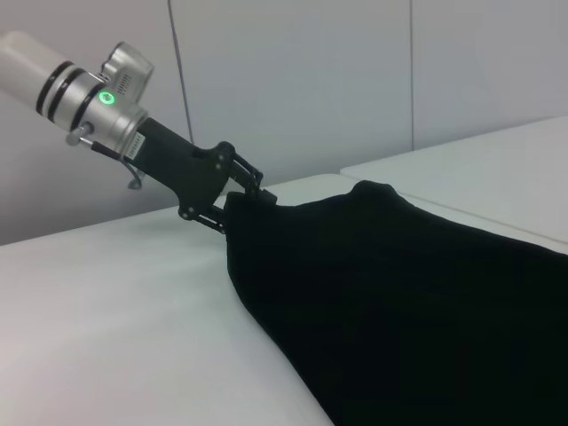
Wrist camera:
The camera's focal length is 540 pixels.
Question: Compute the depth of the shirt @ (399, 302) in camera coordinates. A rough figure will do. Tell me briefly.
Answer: Depth: 429 mm.

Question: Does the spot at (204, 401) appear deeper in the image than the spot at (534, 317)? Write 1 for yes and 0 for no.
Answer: 0

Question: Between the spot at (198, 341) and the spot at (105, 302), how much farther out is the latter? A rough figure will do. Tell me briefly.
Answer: 84 mm farther.

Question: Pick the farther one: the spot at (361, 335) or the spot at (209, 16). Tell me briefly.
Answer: The spot at (209, 16), I'd say.

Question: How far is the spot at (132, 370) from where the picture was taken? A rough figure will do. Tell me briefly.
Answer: The camera is 385 mm from the spot at (132, 370).

